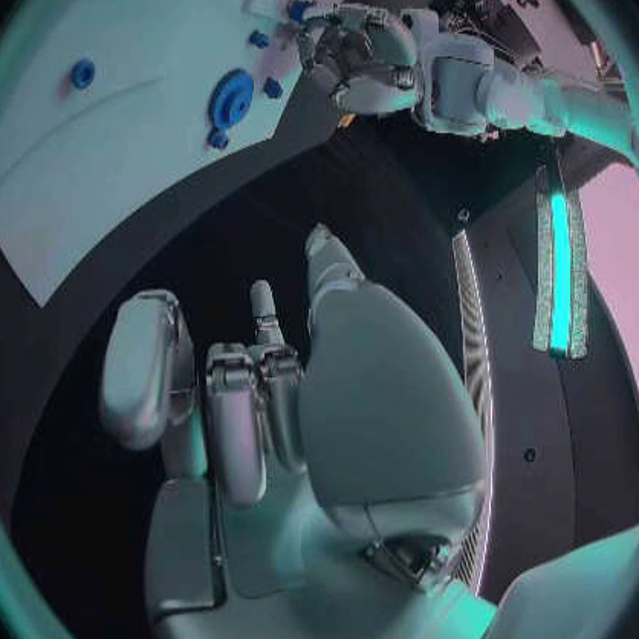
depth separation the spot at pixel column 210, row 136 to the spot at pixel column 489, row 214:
1.9 meters
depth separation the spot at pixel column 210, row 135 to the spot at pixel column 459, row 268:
1.9 meters
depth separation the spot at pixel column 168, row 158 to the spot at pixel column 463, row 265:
1.9 meters
